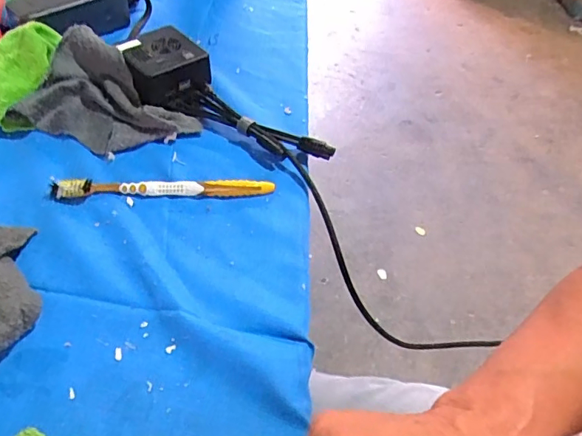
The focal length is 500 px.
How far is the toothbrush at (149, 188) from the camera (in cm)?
43.2
